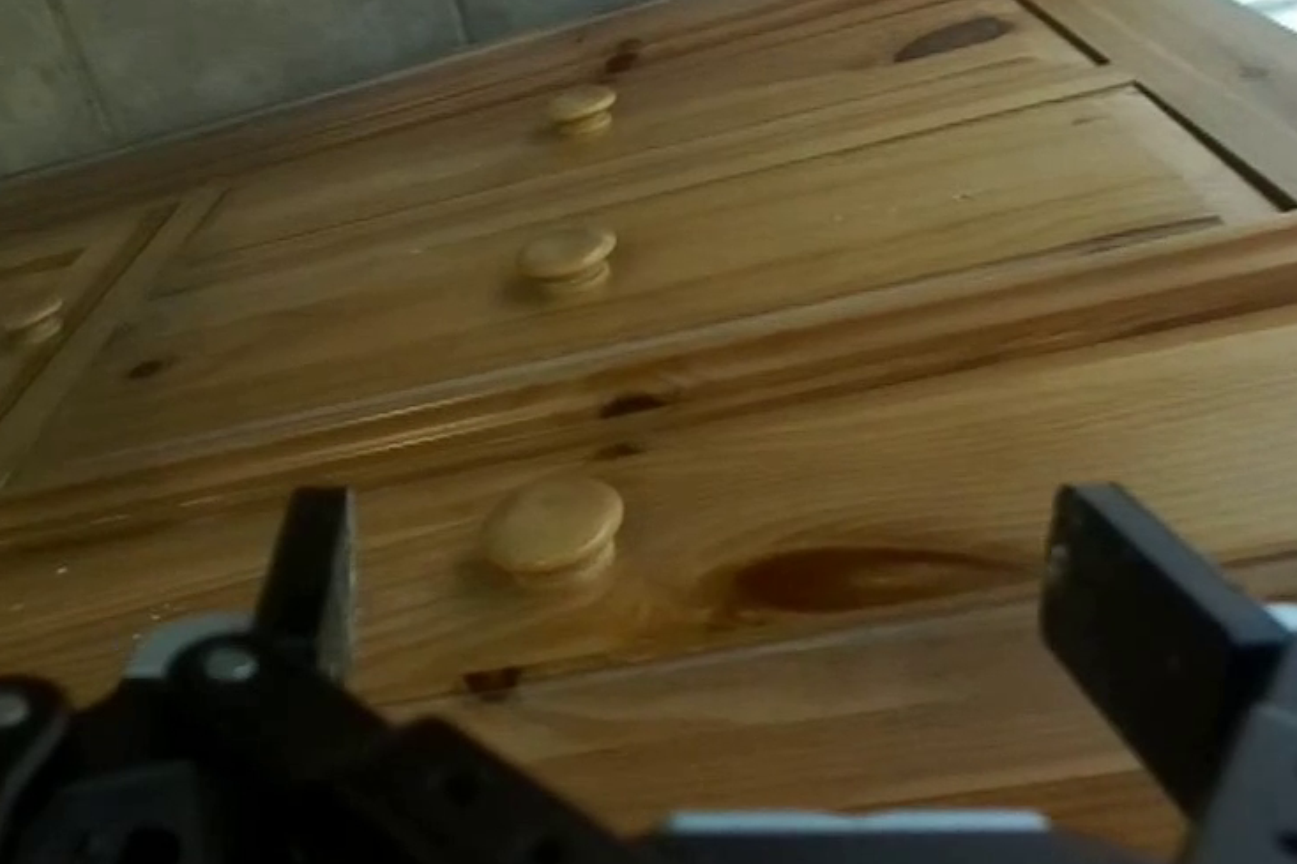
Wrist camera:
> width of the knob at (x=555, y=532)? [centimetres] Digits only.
4.4
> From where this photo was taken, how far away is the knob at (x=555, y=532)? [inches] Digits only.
15.3
